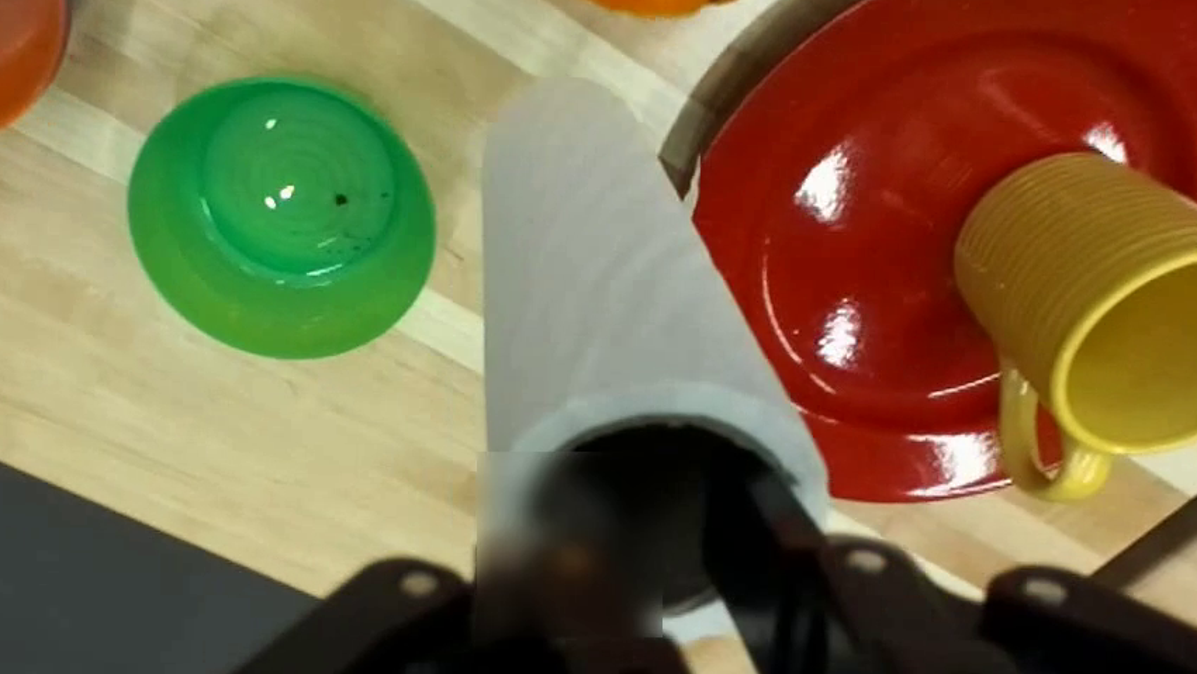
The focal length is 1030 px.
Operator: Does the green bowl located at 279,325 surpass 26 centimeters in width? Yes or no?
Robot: No.
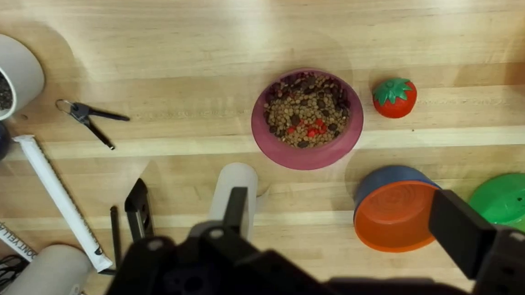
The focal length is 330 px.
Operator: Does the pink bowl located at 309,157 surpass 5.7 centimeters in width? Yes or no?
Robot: Yes.
